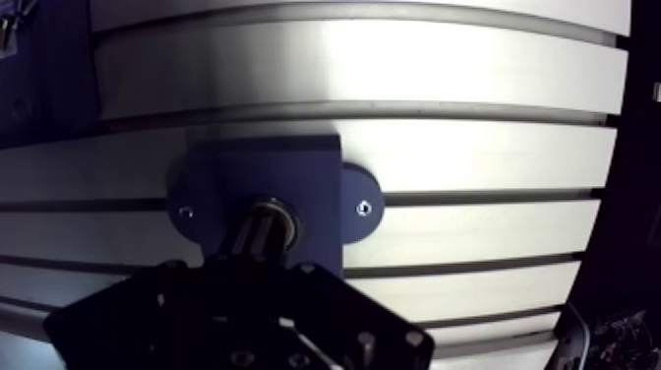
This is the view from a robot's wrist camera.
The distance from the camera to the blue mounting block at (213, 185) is 179 millimetres.
